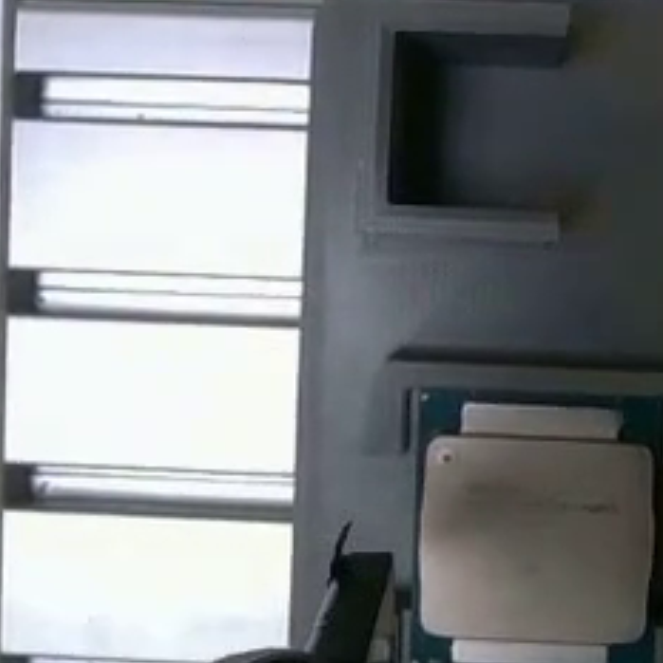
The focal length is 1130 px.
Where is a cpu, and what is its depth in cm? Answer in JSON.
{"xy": [533, 536], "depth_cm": 20.4}
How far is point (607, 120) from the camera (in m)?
0.217
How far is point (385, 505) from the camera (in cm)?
21.8
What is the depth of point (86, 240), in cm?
22.6
